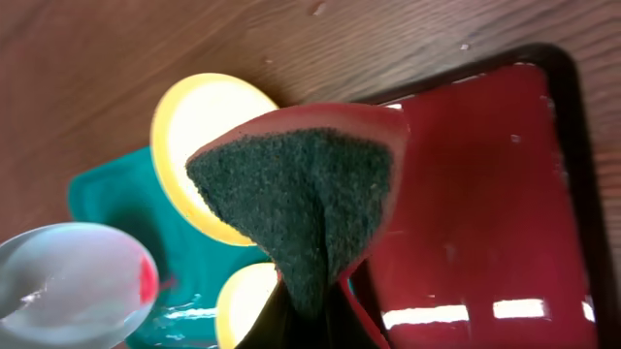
Question: Figure out whether the sponge seen at <302, 204> or pixel <34, 144> is nearer the camera.
Answer: The sponge seen at <302, 204> is closer.

Question: Depth estimate for pixel <198, 45>, please. Measure in cm. A rough figure will do.
Answer: 34 cm.

Question: From the camera's point of view, which is nearer: pixel <586, 52> or pixel <479, 250>?
Answer: Going with pixel <586, 52>.

Question: Measure how far the sponge seen at <302, 204> and pixel <34, 144> are from each other. Measure in cm. A rough figure will do.
Answer: Close to 63 cm.

Question: Distance from camera: which is greater, pixel <241, 163> or pixel <496, 126>?
Answer: The more distant is pixel <496, 126>.

Question: How far would I have to move to get from pixel <496, 126> to pixel <586, 52> in a straight line (cm)? A rough figure will do.
Answer: Looks like 7 cm.

Question: Does pixel <515, 150> lie beyond 60 cm of the camera?
Answer: no

